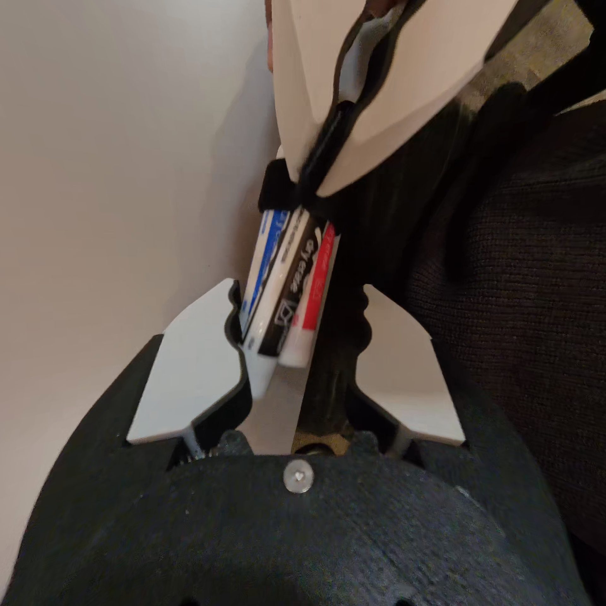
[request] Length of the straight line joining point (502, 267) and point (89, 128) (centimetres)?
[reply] Roughly 29.4 centimetres.
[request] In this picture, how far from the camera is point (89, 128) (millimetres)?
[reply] Somewhere near 133 millimetres.
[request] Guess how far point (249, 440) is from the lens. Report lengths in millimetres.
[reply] Somewhere near 188 millimetres.
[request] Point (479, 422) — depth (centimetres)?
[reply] About 6.4 centimetres from the camera.
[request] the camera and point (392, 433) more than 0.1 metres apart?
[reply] No
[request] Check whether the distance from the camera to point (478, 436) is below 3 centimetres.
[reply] No
